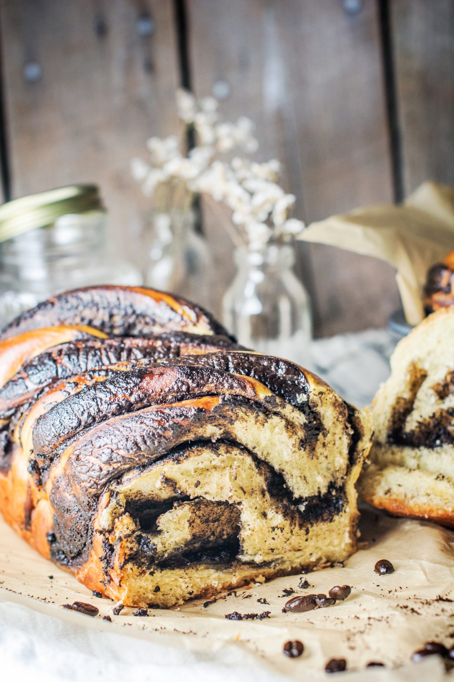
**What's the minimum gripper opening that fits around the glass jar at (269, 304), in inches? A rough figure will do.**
Roughly 2 in.

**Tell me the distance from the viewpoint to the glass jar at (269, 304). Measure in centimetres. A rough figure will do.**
Maybe 68 cm.

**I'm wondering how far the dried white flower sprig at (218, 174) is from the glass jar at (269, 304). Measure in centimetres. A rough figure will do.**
My estimate is 9 cm.

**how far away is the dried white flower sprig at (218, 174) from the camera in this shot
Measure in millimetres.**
It's 677 mm away.

